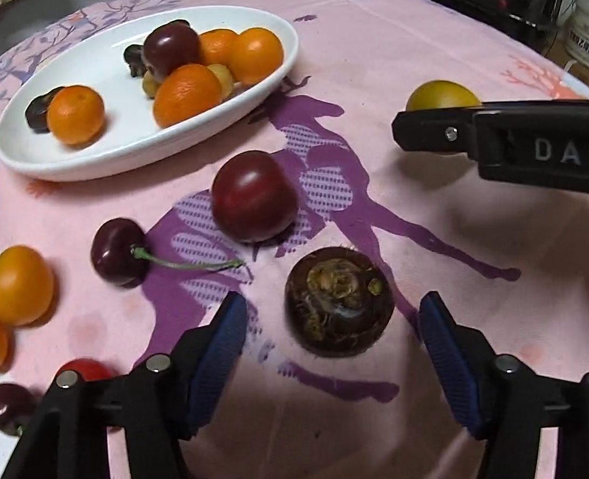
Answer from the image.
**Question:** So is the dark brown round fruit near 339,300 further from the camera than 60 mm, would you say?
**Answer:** yes

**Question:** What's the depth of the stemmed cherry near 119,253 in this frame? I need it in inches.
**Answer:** 5.0 in

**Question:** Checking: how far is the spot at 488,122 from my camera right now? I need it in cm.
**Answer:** 6.7 cm

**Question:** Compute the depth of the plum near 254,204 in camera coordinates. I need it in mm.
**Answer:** 131 mm

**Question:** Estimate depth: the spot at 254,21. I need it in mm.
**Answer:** 256 mm

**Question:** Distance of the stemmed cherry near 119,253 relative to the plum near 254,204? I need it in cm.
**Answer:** 6.2 cm

